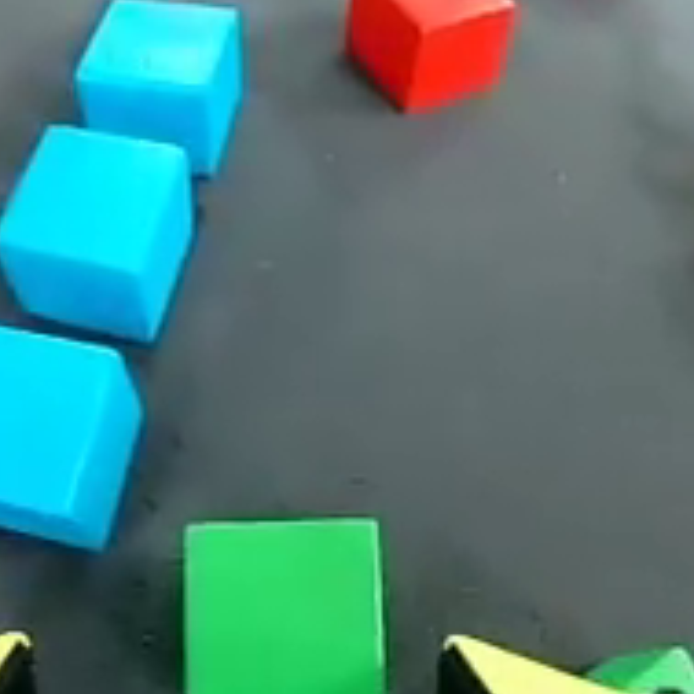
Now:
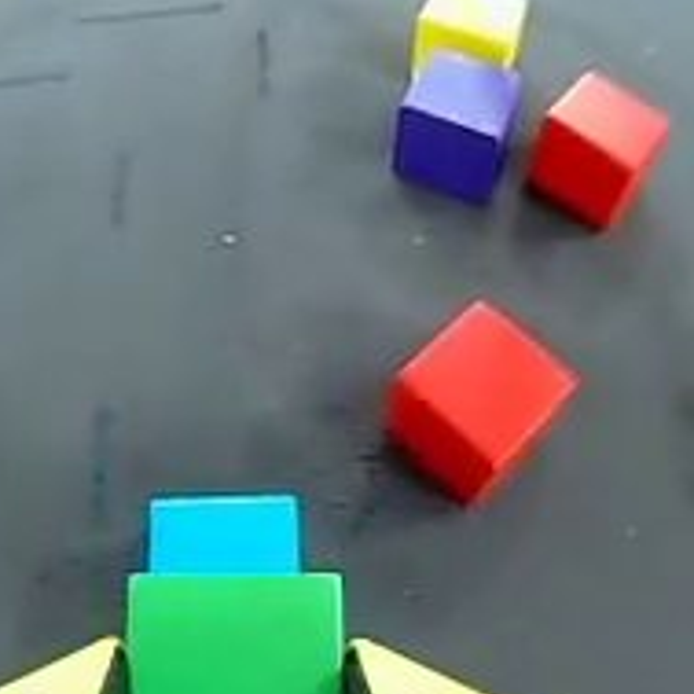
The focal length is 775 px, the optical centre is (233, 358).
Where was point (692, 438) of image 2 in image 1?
[641, 138]
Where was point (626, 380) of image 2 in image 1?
[584, 78]
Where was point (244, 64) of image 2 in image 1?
out of view
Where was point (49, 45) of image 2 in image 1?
out of view
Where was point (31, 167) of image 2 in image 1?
out of view
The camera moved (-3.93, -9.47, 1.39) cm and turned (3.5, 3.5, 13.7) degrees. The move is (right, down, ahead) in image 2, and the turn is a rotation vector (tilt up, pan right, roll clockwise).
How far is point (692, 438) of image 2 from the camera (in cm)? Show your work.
In image 1: (641, 138)
Lens distortion: too large to triangulate
Depth by eye ~ 18.3 cm
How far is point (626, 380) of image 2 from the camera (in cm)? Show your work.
In image 1: (584, 78)
Lens distortion: too large to triangulate
Depth by eye ~ 19.3 cm
